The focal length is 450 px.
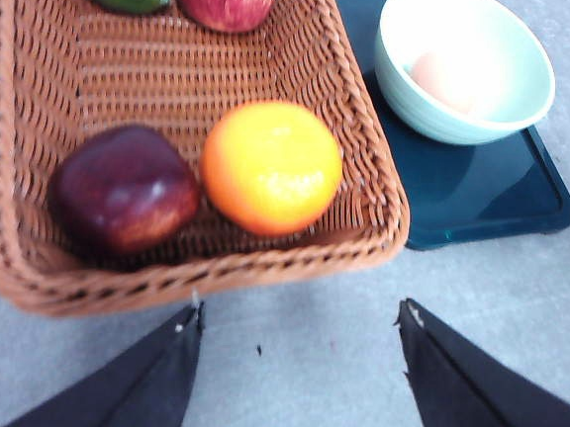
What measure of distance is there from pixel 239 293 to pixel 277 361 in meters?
0.044

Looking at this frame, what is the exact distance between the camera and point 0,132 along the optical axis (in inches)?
8.01

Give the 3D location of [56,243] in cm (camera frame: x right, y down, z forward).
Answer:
(-10.7, 1.4, 21.8)

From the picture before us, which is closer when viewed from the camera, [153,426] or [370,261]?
[153,426]

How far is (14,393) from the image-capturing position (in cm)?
21.8

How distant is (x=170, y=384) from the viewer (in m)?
0.100

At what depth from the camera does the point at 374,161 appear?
10.00 inches

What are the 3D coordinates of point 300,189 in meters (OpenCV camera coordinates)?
(0.008, -0.012, 0.223)

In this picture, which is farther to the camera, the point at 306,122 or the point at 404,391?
the point at 404,391

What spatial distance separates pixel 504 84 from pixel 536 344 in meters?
0.202

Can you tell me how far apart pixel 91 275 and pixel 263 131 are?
4.08 inches

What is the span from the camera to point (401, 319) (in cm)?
12.4

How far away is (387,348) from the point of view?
270 mm

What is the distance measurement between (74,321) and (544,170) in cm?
35.7

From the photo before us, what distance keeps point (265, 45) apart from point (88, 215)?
0.200 metres

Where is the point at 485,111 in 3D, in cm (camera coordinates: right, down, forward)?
(16.0, -8.2, 35.3)

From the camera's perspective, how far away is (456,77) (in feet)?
1.231

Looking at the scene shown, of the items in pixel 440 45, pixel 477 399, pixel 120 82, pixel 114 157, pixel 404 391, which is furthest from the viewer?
pixel 440 45

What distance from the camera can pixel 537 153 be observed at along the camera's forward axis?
0.368 metres

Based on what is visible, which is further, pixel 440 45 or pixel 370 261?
pixel 440 45

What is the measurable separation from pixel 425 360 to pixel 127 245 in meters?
0.150

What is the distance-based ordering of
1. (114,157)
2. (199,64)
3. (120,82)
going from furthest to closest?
(199,64), (120,82), (114,157)

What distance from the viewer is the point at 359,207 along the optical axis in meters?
0.253
